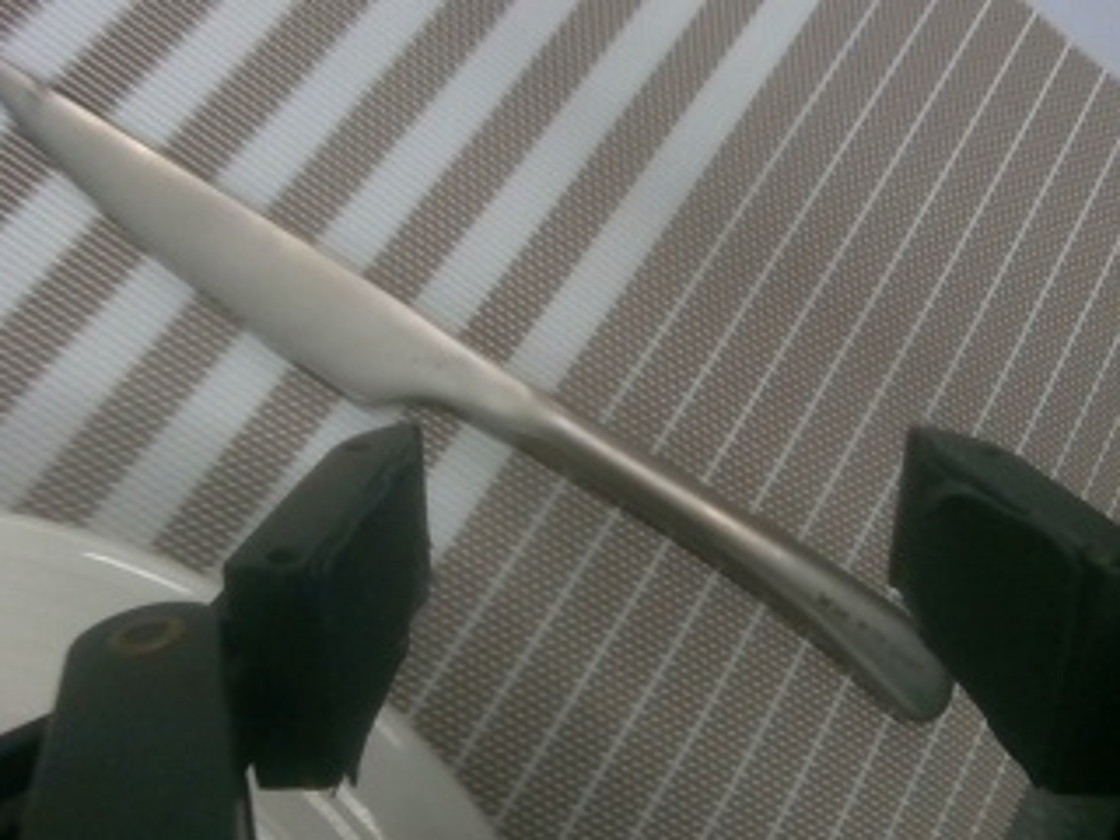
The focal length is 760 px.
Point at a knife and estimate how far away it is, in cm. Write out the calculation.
Position in the image: (372, 344)
Opposite edges: (25, 136), (949, 698)
Size in pixels = sqrt((949 - 25)**2 + (698 - 136)**2) = 1081 px
Real size ~ 23.6 cm
Distance = focal length * real size / size in pixels = 760 * 23.6 / 1081 = 16.6 cm
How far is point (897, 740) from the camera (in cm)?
17.9
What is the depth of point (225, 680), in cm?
6.1
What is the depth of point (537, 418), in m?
0.17
